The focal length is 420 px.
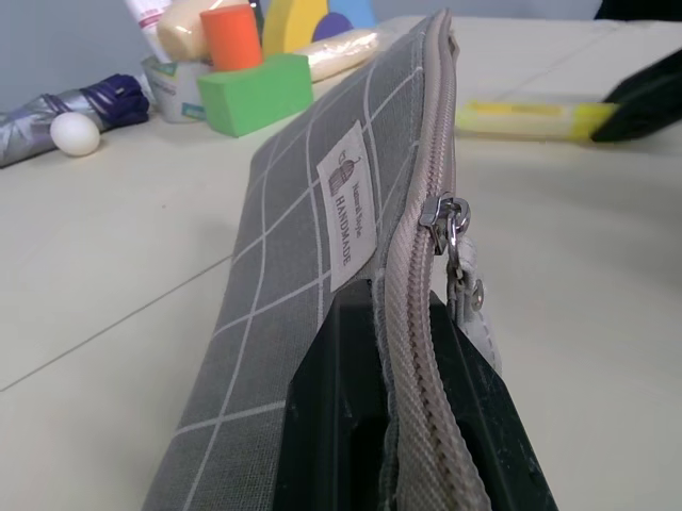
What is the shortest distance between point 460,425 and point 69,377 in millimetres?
182

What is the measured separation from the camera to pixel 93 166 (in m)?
0.39

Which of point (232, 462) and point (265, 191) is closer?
point (232, 462)

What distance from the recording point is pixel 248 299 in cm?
16.7

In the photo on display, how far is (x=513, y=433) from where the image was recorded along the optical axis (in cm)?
5.8

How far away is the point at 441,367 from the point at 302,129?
0.503 ft

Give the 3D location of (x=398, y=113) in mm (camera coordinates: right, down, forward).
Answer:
(18, -44, 127)

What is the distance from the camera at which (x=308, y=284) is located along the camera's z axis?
0.439 feet

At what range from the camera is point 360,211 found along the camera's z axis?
0.13 metres

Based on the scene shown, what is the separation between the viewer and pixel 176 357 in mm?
175

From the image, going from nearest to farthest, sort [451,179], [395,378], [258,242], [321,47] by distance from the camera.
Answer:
[395,378] < [451,179] < [258,242] < [321,47]

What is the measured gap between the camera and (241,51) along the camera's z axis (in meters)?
0.40

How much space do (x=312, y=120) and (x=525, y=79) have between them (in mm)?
319

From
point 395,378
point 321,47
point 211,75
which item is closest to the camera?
point 395,378

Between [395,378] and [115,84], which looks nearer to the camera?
[395,378]

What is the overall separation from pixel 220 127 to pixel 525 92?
28.8 cm

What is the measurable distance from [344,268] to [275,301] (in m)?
0.04

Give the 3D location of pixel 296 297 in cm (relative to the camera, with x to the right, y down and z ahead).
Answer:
(-1.4, 1.3, 13.6)

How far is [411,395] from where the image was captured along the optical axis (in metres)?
0.06

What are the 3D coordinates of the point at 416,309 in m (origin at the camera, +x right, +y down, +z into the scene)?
(0.012, 0.008, 0.068)

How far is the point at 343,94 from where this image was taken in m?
0.17

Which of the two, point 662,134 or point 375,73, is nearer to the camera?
point 375,73

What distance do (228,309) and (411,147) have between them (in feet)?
0.36
